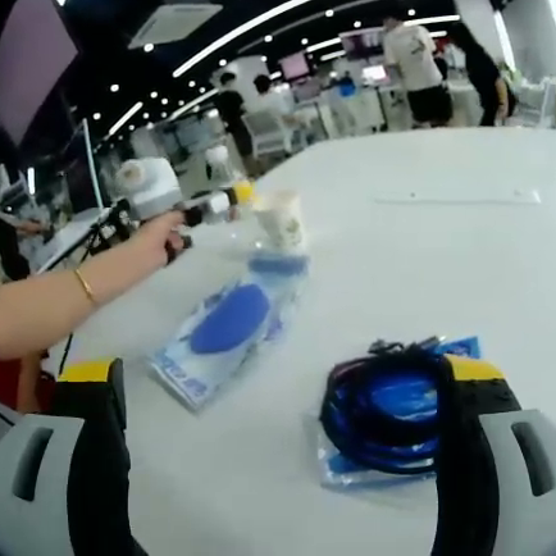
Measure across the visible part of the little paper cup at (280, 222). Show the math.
Physical size ≈ 5.8 cm
Endpoints: (261, 226), (301, 219)
Apparent size = √((301 − 261)² + (226 − 219)²) = 41 px
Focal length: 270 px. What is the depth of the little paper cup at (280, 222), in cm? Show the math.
Depth = focal length × physical size / apparent size = 270 × 5.8 / 41 = 38.2 cm
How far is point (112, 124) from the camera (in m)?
4.120
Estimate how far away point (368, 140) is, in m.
0.893
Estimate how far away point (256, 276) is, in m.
0.360
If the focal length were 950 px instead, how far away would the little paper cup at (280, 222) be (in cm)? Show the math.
Depth = focal length × physical size / apparent size = 950 × 5.8 / 41 = 134.4 cm
